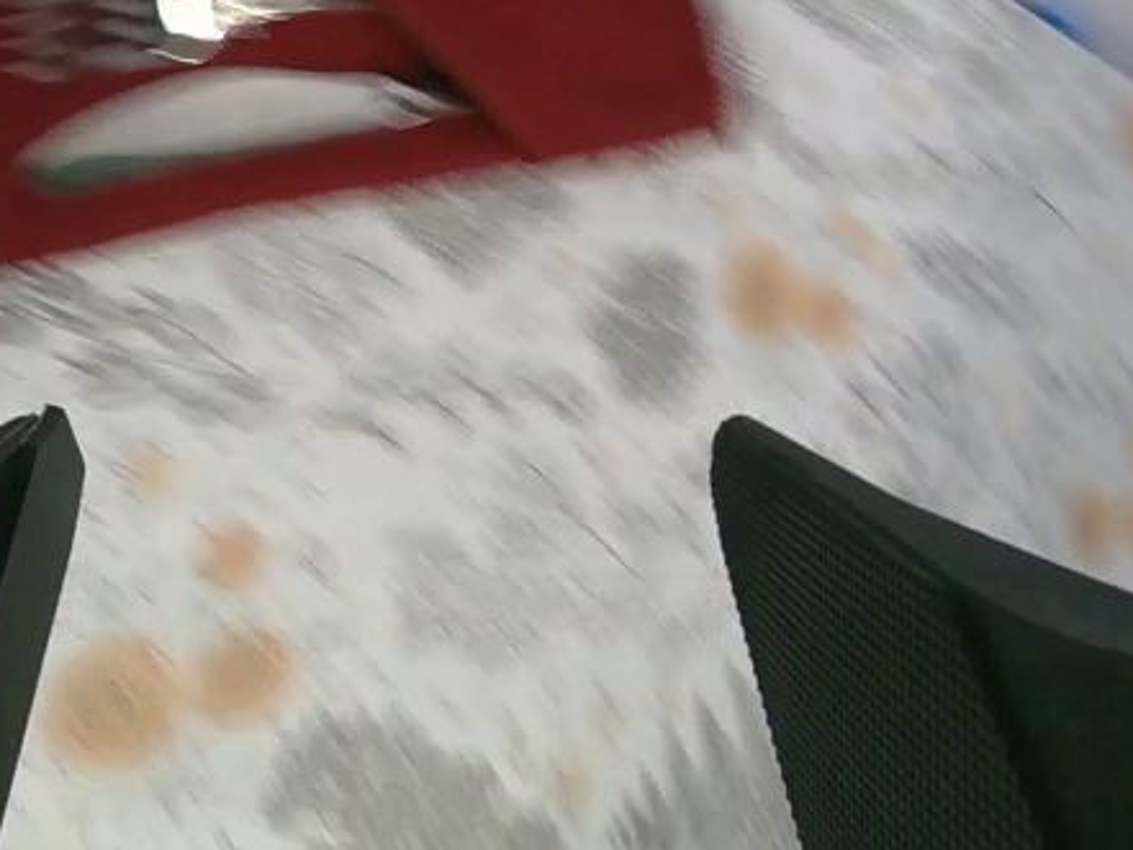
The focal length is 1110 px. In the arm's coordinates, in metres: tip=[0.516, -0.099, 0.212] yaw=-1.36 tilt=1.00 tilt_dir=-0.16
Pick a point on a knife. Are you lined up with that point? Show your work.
Knife: pixel (204, 116)
Going straight down, the gripper lands at: (62, 370)
Offset right in the picture ≈ 0.036 m
Offset up in the picture ≈ 0.074 m
Picture right, in the arm's axes = (cos(yaw), sin(yaw)) = (cos(-1.36), sin(-1.36)) = (0.209, -0.978)
Picture up, in the arm's axes = (-sin(yaw), cos(yaw)) = (0.978, 0.209)
Move = offset right * picture right + offset up * picture up = 0.036 * (0.209, -0.978) + 0.074 * (0.978, 0.209) = (0.080, -0.020) m
Goal = tip + move = (0.516, -0.099) + (0.080, -0.020) = (0.596, -0.119) m
Distance to move = sqrt(0.080^2 + (-0.020)^2) = 0.082 m
Lined up (within 0.02 m)? 0.082 >= 0.02, so no
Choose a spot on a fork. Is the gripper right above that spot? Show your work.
Fork: pixel (114, 19)
Going straight down, the gripper lands at: (62, 370)
Offset right in the picture ≈ 0.007 m
Offset up in the picture ≈ 0.097 m
Picture right, in the arm's axes = (cos(yaw), sin(yaw)) = (cos(-1.36), sin(-1.36)) = (0.209, -0.978)
Picture up, in the arm's axes = (-sin(yaw), cos(yaw)) = (0.978, 0.209)
Move = offset right * picture right + offset up * picture up = 0.007 * (0.209, -0.978) + 0.097 * (0.978, 0.209) = (0.096, 0.013) m
Goal = tip + move = (0.516, -0.099) + (0.096, 0.013) = (0.612, -0.086) m
Distance to move = sqrt(0.096^2 + 0.013^2) = 0.097 m
Lined up (within 0.02 m)? 0.097 >= 0.02, so no
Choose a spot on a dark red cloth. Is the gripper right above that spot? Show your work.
Dark red cloth: pixel (538, 8)
Going straight down, the gripper lands at: (62, 370)
Offset right in the picture ≈ 0.140 m
Offset up in the picture ≈ 0.115 m
Picture right, in the arm's axes = (cos(yaw), sin(yaw)) = (cos(-1.36), sin(-1.36)) = (0.209, -0.978)
Picture up, in the arm's axes = (-sin(yaw), cos(yaw)) = (0.978, 0.209)
Move = offset right * picture right + offset up * picture up = 0.140 * (0.209, -0.978) + 0.115 * (0.978, 0.209) = (0.142, -0.113) m
Goal = tip + move = (0.516, -0.099) + (0.142, -0.113) = (0.658, -0.212) m
Distance to move = sqrt(0.142^2 + (-0.113)^2) = 0.181 m
Lined up (within 0.02 m)? 0.181 >= 0.02, so no
